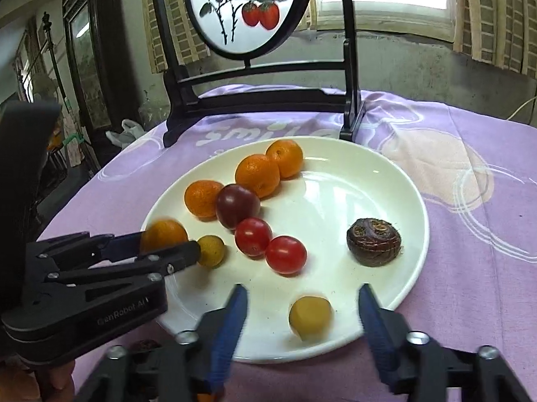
Q: Tell me how wide the small yellow fruit at (311,317) is. Report lengths in inches.
A: It's about 1.0 inches across.
Q: Does the brown wrinkled fruit at (374,241) fit in 4 inches of space side to side? Answer yes or no.
A: Yes
Q: depth of the brown wrinkled fruit at (374,241)
Report lengths in inches.
A: 6.9 inches.
Q: Estimate the real-world distance between the orange fruit at (163,234) and the white plate at (367,176). Report lengths in inches.
A: Approximately 7.7 inches.
Q: Between the white plate and the small yellow fruit at (311,317), which is at greater depth?
A: the white plate
Q: How far back from the lens is the orange fruit at (163,234), in inches?
A: About 6.5 inches from the camera.
Q: Checking: how far is the brown wrinkled fruit at (374,241) from the small yellow fruit at (311,317), in inches?
A: Roughly 2.9 inches.
